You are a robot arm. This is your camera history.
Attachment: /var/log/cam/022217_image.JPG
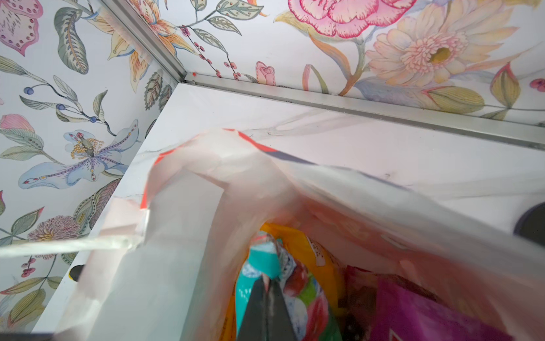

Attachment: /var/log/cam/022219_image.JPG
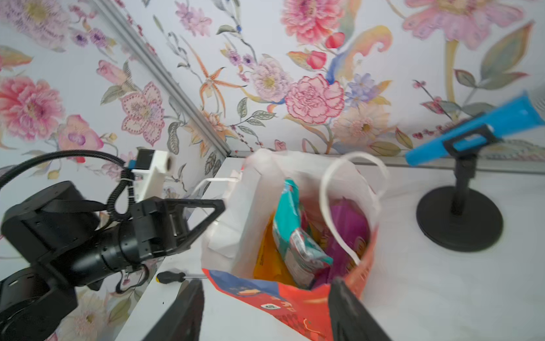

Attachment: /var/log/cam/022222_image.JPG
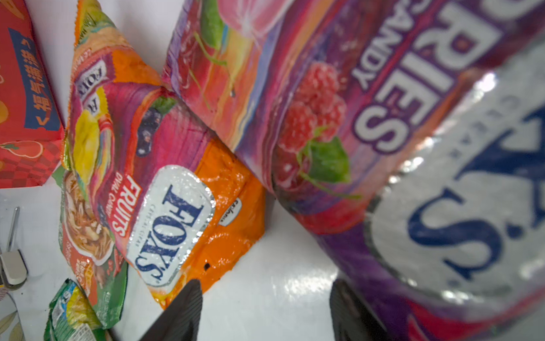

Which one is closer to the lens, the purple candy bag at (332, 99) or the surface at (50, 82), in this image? From the camera's viewpoint, the closer of the purple candy bag at (332, 99) and the surface at (50, 82) is the purple candy bag at (332, 99).
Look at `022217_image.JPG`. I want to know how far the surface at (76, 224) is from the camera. From where the picture was taken, the surface at (76, 224) is about 48.9 cm away.
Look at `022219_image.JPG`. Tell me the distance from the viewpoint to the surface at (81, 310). The surface at (81, 310) lies at roughly 57.5 cm from the camera.
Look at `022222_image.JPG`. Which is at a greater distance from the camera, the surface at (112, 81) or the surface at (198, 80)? Of the pair the surface at (112, 81) and the surface at (198, 80), the one farther out is the surface at (112, 81).
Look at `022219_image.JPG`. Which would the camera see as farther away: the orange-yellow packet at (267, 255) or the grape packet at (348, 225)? Comparing the grape packet at (348, 225) and the orange-yellow packet at (267, 255), the more distant object is the orange-yellow packet.
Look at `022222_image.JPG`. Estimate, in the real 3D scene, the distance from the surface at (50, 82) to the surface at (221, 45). The 3D distance between the surface at (50, 82) and the surface at (221, 45) comes to 27.9 cm.
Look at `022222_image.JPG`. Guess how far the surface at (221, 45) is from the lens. The camera sees the surface at (221, 45) at a depth of 6.7 cm.
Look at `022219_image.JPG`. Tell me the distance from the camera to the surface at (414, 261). From the lens, the surface at (414, 261) is about 39.5 cm away.
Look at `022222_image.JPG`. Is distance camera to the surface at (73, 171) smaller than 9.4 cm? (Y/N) N.
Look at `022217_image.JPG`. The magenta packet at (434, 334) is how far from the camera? The distance between the lens and the magenta packet at (434, 334) is 11.9 cm.
